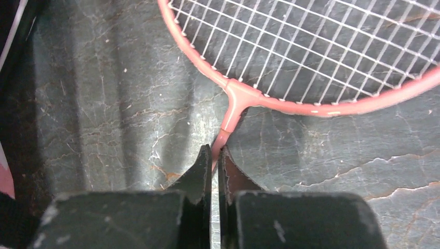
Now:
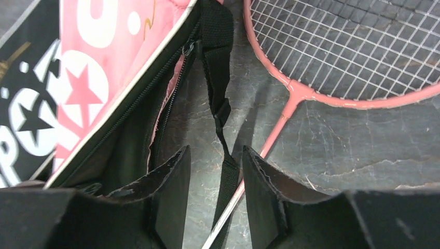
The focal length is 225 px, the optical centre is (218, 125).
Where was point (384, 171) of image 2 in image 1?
[377, 173]
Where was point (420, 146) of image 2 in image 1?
[421, 135]
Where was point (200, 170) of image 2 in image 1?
hidden
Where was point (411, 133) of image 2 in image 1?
[408, 119]
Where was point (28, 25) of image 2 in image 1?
out of view
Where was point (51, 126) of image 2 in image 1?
out of view
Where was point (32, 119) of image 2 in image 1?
out of view
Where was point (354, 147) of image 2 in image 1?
[335, 145]
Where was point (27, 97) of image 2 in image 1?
out of view
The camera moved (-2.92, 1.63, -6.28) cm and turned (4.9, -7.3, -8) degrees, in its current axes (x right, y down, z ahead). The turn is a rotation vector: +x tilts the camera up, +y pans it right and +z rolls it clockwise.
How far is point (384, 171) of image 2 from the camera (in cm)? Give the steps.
Same point in image 1: (377, 173)
Lens distortion: small
Corrected for the turn = (377, 173) rotated by (-4.9, 7.3, 8) degrees = (419, 227)
Parallax in y = 227 - 171 = 56 px
Pixels from centre = 227 - 125 = 102 px
Depth = (focal length * move down - pixels from centre * move ahead) / parallax = (225 * 1.63 - 102 * (-6.28)) / 56 = (366.75 - (-640.56)) / 56 = 1007.31 / 56 = 18.0 cm
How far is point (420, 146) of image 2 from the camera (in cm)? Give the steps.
Same point in image 1: (421, 135)
Lens distortion: small
Corrected for the turn = (421, 135) rotated by (-4.9, 7.3, 8) degrees = (478, 192)
Parallax in x = 478 - 420 = 58 px
Pixels from centre = 478 - 218 = 260 px
Depth = (focal length * move right - pixels from centre * move ahead) / parallax = (225 * (-2.92) - 260 * (-6.28)) / 58 = (-657 - (-1632.8)) / 58 = 975.8 / 58 = 16.8 cm
